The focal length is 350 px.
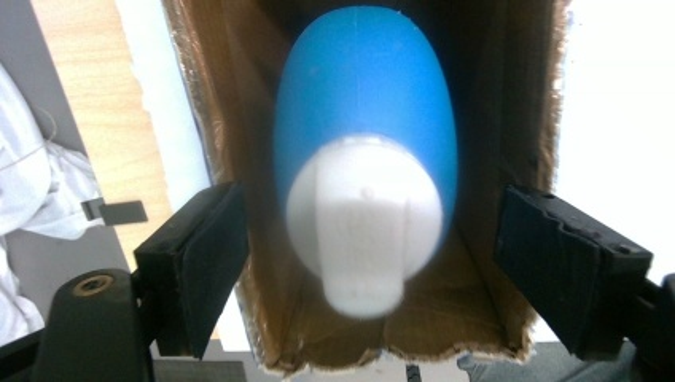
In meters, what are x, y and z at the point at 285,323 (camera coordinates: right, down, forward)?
(-0.022, 0.055, 0.143)

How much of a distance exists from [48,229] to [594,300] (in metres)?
1.42

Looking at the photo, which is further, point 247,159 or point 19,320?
point 19,320

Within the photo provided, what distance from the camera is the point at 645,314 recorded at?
6.2 centimetres

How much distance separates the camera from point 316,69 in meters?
0.10

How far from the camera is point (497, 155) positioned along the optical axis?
0.12 metres

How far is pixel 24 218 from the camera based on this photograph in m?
1.05

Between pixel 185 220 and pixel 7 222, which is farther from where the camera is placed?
pixel 7 222

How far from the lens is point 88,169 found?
1.02 metres

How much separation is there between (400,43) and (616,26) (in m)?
0.21

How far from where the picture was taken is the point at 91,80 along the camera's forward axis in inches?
11.14

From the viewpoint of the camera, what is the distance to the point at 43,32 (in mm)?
275

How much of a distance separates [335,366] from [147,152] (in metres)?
0.26

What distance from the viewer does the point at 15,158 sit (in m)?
0.97

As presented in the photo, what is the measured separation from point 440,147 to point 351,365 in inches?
3.28

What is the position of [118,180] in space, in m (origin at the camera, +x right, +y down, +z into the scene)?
(-0.200, -0.010, 0.314)

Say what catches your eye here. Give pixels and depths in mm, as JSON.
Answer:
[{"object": "open cardboard box", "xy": [484, 263], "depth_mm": 140}]

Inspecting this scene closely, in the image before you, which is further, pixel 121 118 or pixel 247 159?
pixel 121 118
